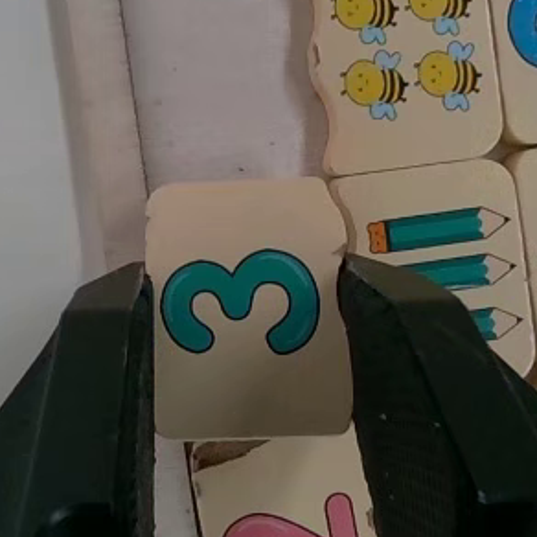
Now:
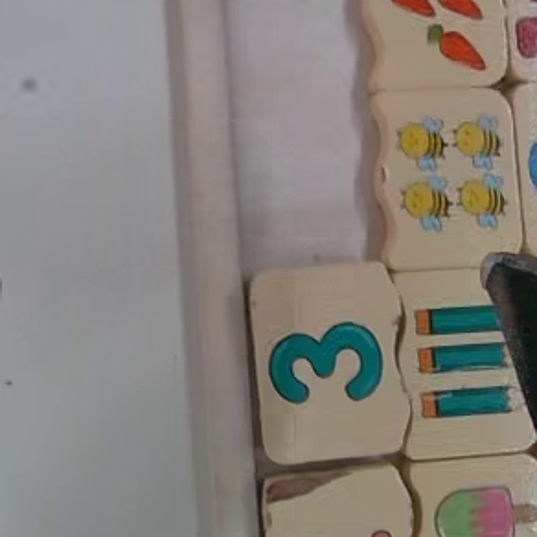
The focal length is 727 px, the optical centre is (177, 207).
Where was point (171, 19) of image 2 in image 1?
out of view
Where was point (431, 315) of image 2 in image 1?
[388, 227]
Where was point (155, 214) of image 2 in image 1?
[36, 131]
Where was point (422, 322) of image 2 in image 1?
[376, 237]
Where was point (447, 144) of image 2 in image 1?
[398, 7]
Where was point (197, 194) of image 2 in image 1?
[85, 101]
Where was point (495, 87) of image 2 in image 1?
out of view
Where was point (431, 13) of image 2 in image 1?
out of view
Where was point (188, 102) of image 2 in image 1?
out of view
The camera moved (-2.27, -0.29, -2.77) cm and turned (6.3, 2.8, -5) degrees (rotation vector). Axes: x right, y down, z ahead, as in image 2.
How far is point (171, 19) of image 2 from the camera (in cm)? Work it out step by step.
Same point in image 1: out of view, so can't triangulate
Depth: about 14.3 cm
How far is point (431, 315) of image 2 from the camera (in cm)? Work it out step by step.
Same point in image 1: (388, 227)
Lens distortion: small
Without the rotation = (388, 227) rotated by (-6.3, -2.8, 5) degrees = (346, 324)
Shift in x = 346 - 431 = -85 px
Pixels from centre = 346 - 177 = 169 px
Depth = (focal length * move right - pixels from centre * move ahead) / shift = (727 * (-2.27) - 169 * (-2.77)) / (-85) = (-1650.29 - (-468.13)) / (-85) = -1182.16 / (-85) = 13.9 cm
